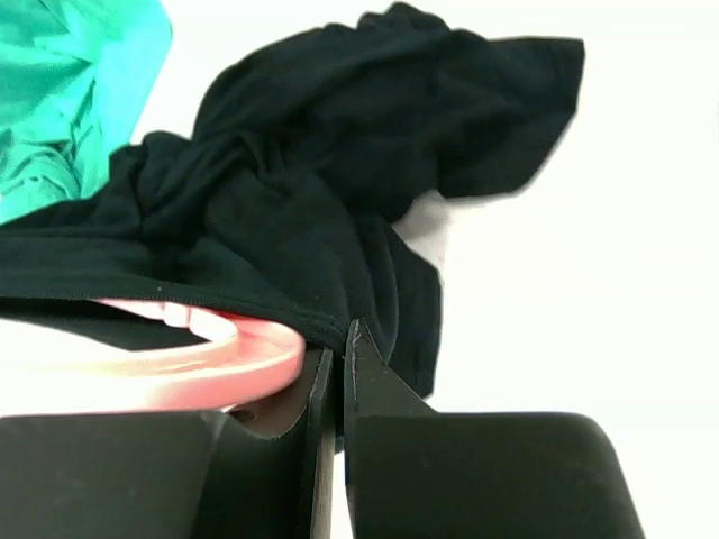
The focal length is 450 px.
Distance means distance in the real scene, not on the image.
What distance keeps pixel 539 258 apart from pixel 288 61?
0.221 m

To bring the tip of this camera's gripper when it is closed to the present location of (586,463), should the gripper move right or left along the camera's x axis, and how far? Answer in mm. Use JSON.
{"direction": "right", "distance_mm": 21}

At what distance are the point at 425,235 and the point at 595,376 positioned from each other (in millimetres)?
131

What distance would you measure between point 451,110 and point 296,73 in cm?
11.5

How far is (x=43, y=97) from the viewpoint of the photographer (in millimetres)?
519

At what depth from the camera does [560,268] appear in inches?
10.01

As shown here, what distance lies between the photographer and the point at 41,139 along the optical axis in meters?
0.506

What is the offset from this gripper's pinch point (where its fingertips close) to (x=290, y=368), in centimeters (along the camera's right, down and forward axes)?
(-1.1, 0.2, -5.0)

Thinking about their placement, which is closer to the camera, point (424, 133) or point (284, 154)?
point (424, 133)

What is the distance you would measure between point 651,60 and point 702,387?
18.5cm

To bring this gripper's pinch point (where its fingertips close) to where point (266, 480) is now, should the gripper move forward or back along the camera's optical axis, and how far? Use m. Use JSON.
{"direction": "back", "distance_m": 0.101}

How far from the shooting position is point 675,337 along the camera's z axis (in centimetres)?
22.2

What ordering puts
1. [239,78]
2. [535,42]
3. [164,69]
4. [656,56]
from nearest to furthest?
1. [656,56]
2. [535,42]
3. [239,78]
4. [164,69]

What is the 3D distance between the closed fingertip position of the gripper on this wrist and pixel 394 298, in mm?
114

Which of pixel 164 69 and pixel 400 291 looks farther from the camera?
pixel 164 69

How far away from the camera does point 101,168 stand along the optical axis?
1.585ft

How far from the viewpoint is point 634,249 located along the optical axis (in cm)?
23.9

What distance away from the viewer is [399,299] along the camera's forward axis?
0.273 metres

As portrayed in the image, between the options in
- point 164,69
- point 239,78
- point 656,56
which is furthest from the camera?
point 164,69

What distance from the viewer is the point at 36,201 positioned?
1.539ft

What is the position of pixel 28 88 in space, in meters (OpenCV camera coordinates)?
(-0.385, -0.214, 0.507)

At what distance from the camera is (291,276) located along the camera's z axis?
24.7cm

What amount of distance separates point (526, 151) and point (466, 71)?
67mm

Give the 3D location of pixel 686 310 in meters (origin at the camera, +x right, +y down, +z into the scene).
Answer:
(0.165, 0.019, 0.222)

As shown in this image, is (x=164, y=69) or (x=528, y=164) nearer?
(x=528, y=164)

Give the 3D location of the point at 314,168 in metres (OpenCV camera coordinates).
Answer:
(-0.032, -0.070, 0.301)

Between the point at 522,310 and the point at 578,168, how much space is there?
0.090 m
